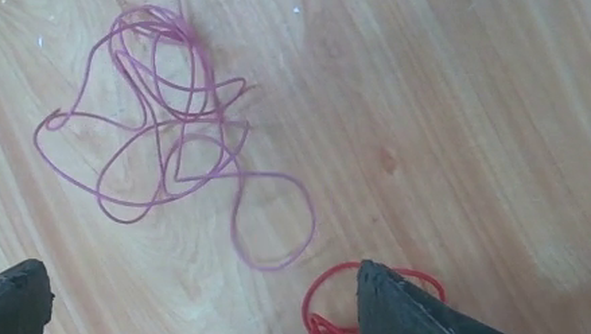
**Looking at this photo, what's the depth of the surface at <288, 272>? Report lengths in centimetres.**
Roughly 21.9 centimetres

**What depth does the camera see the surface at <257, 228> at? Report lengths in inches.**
Roughly 8.7 inches

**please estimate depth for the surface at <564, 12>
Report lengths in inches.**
Roughly 8.0 inches

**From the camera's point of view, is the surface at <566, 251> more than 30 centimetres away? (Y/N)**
N

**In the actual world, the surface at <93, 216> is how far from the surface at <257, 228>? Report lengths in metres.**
Roughly 0.070 metres

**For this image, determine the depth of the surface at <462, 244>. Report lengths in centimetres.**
Roughly 20.9 centimetres

